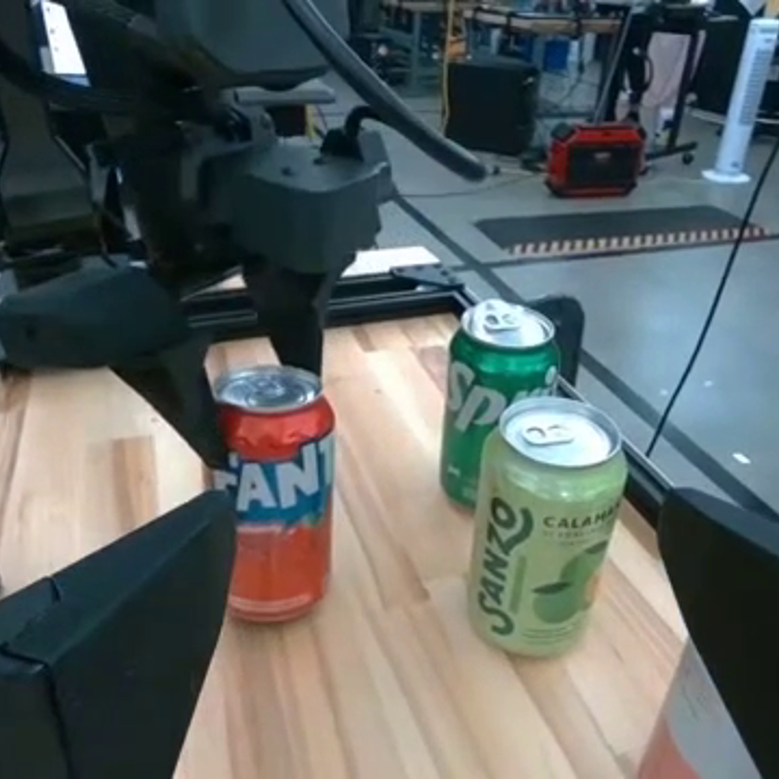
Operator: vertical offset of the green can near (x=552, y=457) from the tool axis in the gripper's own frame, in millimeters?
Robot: It's 76 millimeters down in the gripper's frame.
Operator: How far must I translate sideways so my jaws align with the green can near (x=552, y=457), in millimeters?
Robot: 58 millimeters to the right, roughly.
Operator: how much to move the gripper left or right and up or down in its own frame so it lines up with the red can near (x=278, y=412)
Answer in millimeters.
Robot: Shift 63 millimeters to the left and 67 millimeters down.
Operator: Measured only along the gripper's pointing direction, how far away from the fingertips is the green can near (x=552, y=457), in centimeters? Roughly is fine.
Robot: That'd be 18 centimeters.
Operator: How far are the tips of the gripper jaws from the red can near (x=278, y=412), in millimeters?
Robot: 225 millimeters from the fingertips.
